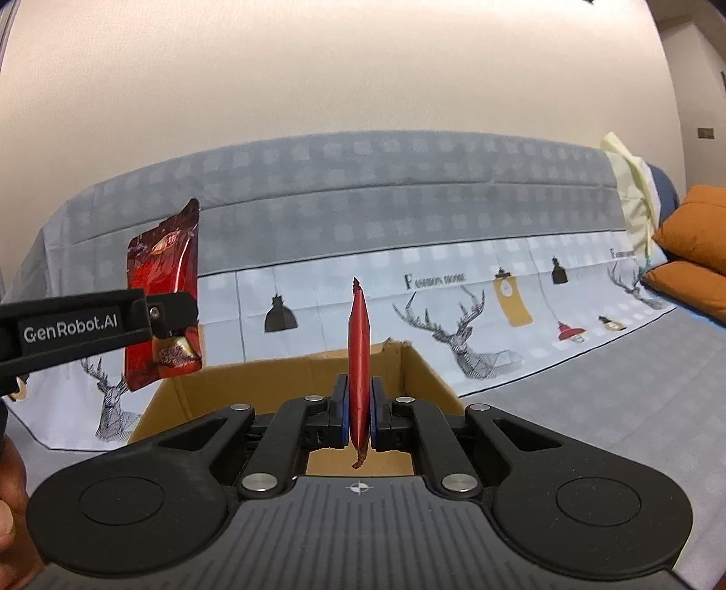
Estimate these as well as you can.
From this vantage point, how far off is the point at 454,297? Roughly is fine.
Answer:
Roughly 65 centimeters
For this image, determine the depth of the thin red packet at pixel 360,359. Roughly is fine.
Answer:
Roughly 12 centimeters
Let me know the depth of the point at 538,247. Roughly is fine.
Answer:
Roughly 71 centimeters
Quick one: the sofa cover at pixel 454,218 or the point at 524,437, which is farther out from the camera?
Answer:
The sofa cover at pixel 454,218
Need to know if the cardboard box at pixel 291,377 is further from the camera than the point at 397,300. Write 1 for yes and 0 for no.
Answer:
0
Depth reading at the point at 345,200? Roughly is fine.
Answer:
Roughly 64 centimeters
